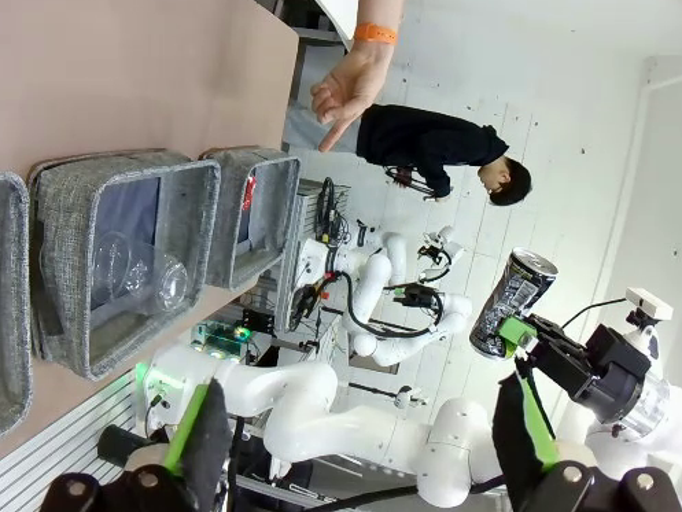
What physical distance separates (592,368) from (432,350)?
335.0cm

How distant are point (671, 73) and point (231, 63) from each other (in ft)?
9.77

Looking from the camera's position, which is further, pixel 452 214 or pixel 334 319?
pixel 452 214

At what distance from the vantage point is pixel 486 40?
124.70 inches

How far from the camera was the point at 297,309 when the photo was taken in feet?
7.39

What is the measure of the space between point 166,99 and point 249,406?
63.5 cm

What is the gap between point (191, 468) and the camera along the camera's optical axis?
107 millimetres

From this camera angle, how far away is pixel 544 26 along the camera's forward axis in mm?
3050

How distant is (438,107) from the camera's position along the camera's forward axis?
3355mm

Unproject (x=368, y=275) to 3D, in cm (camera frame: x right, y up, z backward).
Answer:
(11.3, -7.9, -205.0)

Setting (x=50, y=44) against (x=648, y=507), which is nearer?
(x=648, y=507)

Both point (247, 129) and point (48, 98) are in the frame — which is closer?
point (48, 98)

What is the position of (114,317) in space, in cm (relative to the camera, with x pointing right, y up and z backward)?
(-29.9, -8.1, -61.0)

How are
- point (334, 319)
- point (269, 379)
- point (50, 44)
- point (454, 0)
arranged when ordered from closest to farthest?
point (50, 44), point (269, 379), point (334, 319), point (454, 0)

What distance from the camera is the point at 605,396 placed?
17.78 inches

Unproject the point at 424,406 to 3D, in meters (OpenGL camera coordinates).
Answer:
(0.675, -1.210, -3.850)

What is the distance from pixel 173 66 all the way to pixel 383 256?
1.51 m

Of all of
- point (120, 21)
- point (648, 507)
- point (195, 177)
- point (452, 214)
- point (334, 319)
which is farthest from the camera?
point (452, 214)

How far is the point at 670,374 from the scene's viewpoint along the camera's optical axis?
7.177 ft

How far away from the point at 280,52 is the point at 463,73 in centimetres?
262.8

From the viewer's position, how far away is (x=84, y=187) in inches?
16.19

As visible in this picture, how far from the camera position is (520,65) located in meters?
3.16

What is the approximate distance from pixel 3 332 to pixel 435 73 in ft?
11.06
